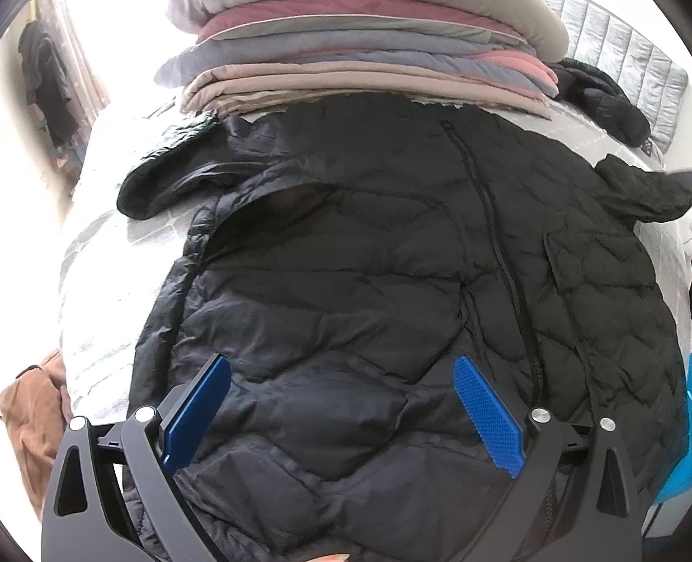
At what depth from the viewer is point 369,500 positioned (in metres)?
0.102

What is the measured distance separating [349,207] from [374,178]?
0.063m

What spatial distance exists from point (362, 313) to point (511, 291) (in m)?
0.136

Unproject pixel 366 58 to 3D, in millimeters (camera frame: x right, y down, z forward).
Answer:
(42, -434, 415)

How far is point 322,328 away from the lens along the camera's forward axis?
174 millimetres

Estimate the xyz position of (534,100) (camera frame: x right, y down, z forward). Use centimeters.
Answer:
(46.8, -44.5, 45.9)

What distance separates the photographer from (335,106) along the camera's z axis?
1.235ft

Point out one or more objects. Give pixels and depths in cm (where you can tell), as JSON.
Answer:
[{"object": "grey headboard", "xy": [623, 60]}, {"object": "brown cloth", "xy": [31, 417]}, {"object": "large black quilted jacket", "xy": [388, 277], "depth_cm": 19.8}, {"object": "grey bed", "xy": [94, 255]}]

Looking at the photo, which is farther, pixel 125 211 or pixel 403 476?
pixel 125 211

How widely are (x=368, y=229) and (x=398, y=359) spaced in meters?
0.100

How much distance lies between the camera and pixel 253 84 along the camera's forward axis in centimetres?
39.5

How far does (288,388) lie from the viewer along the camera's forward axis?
14.8 centimetres

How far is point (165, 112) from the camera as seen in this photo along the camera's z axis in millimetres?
527

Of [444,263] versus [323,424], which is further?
[444,263]

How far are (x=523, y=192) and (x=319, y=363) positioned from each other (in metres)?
0.300

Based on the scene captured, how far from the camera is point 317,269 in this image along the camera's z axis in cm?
19.8

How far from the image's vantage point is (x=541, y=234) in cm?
23.8

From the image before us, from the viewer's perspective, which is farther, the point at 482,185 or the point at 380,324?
the point at 482,185
